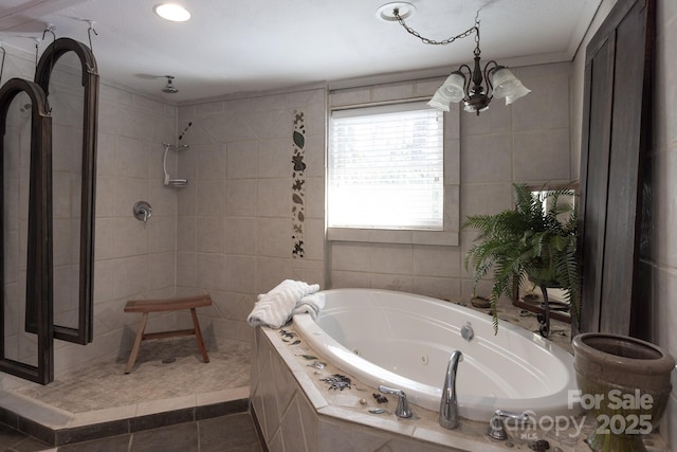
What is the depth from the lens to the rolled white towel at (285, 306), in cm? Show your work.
Opposite edges: (246, 319), (323, 297)
Actual span across the line of sight ≈ 43.4 cm
Apparent span = √((323 - 246)² + (319 - 297)²) = 80 px
Focal length ≈ 350 px
Distance = focal length × actual span / apparent span = 350 × 43.4 / 80 = 189.9 cm
